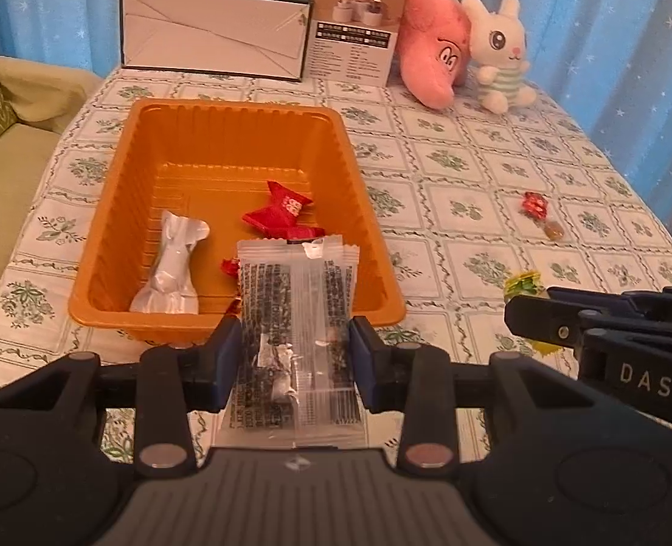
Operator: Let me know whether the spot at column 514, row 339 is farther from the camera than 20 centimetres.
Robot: yes
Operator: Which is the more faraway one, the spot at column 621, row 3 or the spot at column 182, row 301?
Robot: the spot at column 621, row 3
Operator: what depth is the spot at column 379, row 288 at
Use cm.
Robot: 31.6 centimetres
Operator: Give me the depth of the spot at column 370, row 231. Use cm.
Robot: 34.5 centimetres
